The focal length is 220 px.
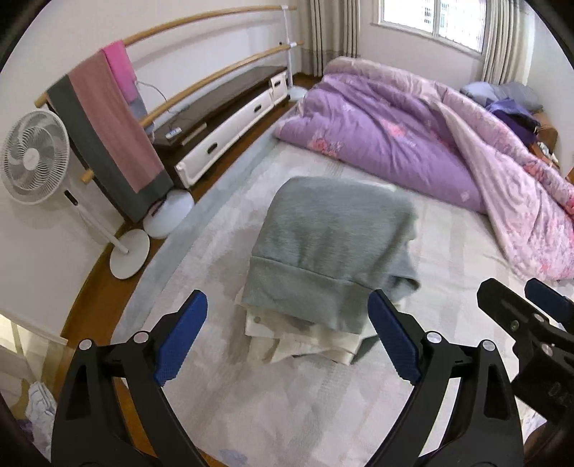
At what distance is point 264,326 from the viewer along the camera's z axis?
13.73 inches

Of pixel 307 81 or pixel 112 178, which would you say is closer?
pixel 112 178

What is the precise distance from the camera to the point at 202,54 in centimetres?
128.3

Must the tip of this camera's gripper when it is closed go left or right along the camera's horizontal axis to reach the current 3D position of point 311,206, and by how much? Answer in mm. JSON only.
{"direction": "right", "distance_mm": 32}

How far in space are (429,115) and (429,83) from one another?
1.321 feet

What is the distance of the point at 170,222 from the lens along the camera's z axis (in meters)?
1.203

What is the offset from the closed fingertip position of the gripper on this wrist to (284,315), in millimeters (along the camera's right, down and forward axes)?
(-10, 100, 204)

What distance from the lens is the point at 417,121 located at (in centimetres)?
69.2

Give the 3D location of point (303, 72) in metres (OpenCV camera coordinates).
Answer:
(0.181, -2.246, 2.509)

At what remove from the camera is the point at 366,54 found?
1.972m

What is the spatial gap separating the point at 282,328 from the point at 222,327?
0.176 m

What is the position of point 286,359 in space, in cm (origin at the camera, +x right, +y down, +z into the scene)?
(-0.8, 26.3, 39.7)

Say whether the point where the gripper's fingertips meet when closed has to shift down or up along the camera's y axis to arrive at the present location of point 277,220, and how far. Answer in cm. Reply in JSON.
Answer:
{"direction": "up", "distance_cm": 5.2}

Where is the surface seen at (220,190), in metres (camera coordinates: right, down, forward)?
(-0.220, -0.126, 0.656)

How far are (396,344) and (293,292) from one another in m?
0.224

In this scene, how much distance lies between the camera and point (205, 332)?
1.409ft

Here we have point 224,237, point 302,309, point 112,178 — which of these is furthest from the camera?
point 112,178

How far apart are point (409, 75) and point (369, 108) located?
0.449 meters

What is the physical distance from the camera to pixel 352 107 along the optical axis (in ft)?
2.415

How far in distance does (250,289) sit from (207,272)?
0.815 ft

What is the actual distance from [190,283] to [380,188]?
1.543 ft

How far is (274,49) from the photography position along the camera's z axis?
1566 millimetres

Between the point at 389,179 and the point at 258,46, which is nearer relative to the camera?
the point at 389,179

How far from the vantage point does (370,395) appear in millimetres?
335

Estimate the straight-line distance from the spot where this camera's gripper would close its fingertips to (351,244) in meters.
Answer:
0.190

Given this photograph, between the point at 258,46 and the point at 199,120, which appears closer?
the point at 199,120

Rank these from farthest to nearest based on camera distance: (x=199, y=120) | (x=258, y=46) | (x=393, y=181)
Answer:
1. (x=258, y=46)
2. (x=199, y=120)
3. (x=393, y=181)
